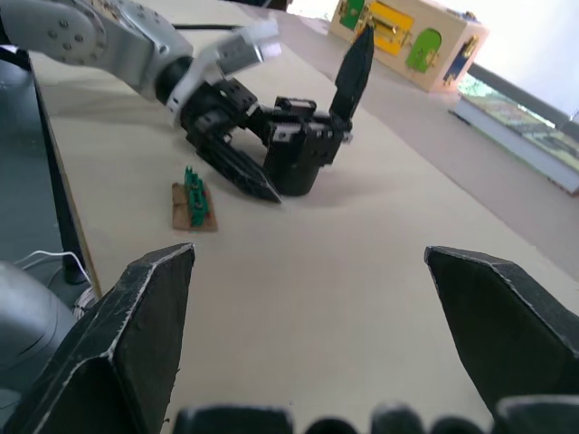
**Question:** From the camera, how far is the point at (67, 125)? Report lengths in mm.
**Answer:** 280 millimeters from the camera.

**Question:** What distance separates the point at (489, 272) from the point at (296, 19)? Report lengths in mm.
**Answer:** Roughly 881 millimeters in a straight line.

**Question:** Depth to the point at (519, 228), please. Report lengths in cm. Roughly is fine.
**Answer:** It's about 38 centimeters away.

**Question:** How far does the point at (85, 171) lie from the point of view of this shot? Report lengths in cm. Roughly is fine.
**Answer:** Its depth is about 25 centimeters.

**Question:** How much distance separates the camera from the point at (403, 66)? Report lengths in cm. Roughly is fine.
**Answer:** 72 centimeters.

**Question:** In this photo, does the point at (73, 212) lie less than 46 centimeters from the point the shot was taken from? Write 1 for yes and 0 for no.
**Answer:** 1

